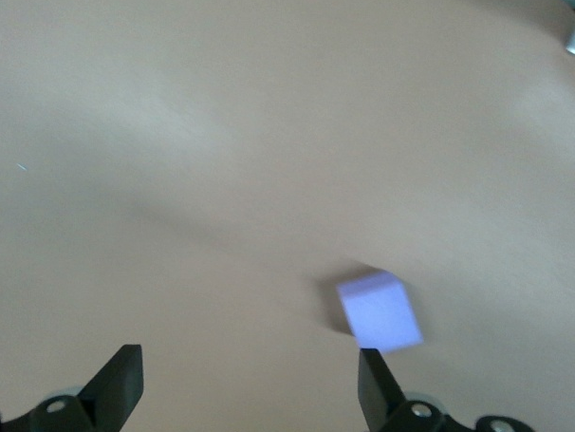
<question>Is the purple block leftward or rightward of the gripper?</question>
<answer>right</answer>
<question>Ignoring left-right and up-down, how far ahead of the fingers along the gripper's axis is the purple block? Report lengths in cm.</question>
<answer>18.9</answer>
